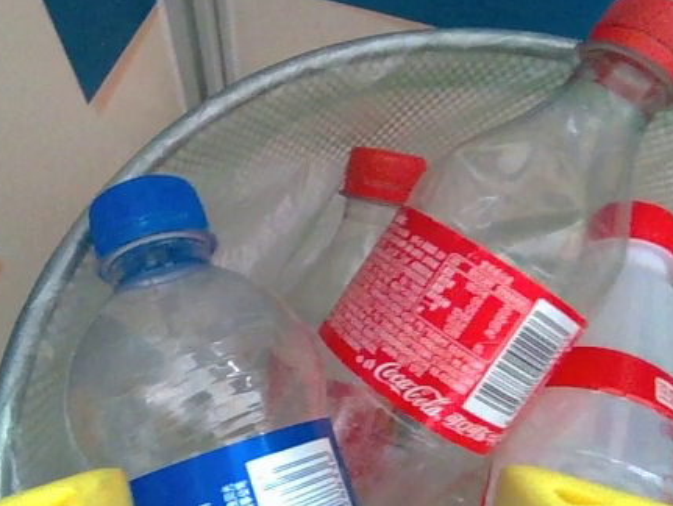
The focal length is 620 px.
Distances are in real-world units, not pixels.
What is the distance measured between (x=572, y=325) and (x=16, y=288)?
0.310 metres

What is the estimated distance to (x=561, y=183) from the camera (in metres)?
0.170

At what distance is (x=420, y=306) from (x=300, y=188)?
0.083m

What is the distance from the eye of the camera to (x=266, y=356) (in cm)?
13.4

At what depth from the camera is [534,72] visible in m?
0.212

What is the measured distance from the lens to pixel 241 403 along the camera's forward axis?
12.6 centimetres

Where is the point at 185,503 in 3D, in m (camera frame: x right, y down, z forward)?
(-0.029, 0.049, 0.116)

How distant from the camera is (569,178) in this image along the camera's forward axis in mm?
171

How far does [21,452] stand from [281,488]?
0.222 ft

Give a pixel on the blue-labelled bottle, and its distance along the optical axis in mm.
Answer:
(224, 475), 119 mm

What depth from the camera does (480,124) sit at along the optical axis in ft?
0.742

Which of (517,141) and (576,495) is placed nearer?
(576,495)

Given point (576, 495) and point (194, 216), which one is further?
point (194, 216)

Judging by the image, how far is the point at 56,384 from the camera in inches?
6.11

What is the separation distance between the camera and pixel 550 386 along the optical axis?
0.583 feet

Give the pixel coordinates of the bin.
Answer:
[270,81]

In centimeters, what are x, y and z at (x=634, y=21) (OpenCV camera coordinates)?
(8.0, -6.2, 17.0)

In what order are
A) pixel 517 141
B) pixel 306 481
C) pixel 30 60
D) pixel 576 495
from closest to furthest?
pixel 576 495 < pixel 306 481 < pixel 517 141 < pixel 30 60

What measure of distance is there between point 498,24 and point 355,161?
25.4 centimetres
